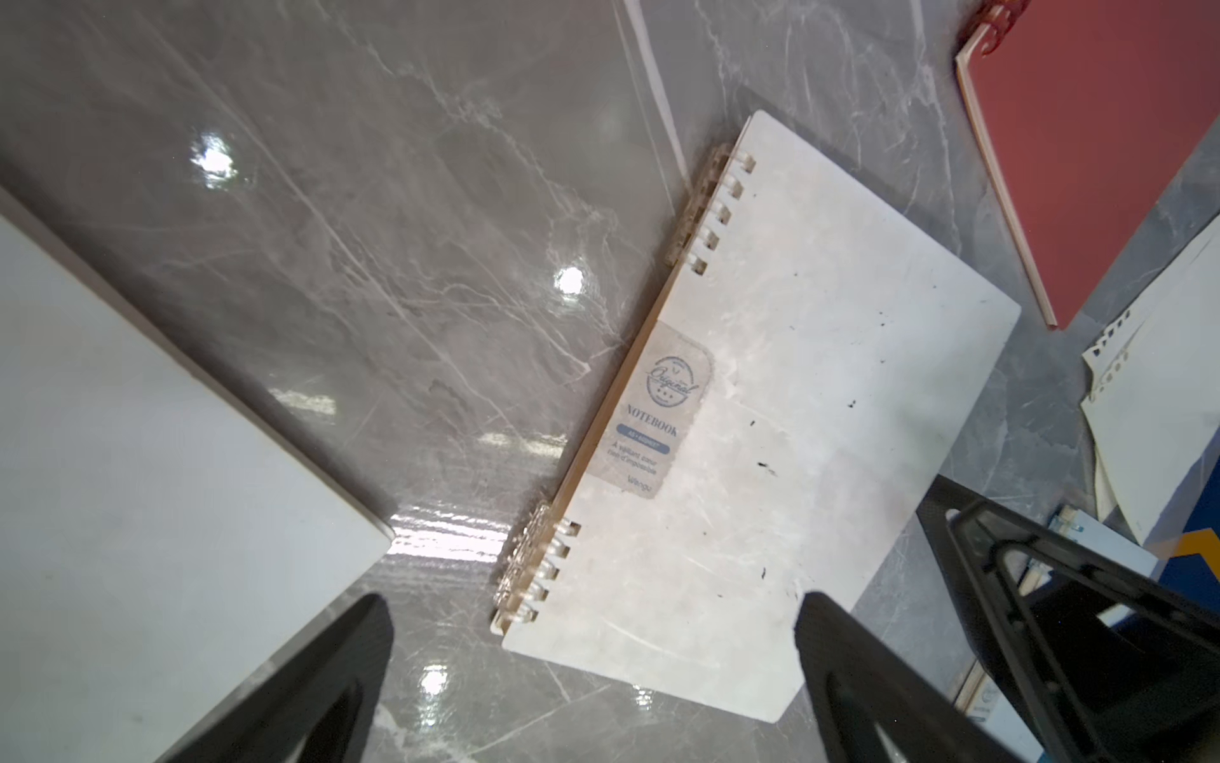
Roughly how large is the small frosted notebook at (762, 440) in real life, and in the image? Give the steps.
Physical size: about 22.7 cm
Edge pixels: (640, 685), (883, 202)
Apparent size = sqrt((883 - 640)^2 + (685 - 202)^2) = 541 px
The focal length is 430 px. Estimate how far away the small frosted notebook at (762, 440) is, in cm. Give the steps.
Depth = focal length * physical size / apparent size = 430 * 22.7 / 541 = 18.0 cm
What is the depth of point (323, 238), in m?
0.127
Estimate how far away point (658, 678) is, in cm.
20.6
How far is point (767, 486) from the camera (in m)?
0.187
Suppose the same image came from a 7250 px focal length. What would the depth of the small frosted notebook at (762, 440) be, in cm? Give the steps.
Depth = focal length * physical size / apparent size = 7250 * 22.7 / 541 = 304.2 cm
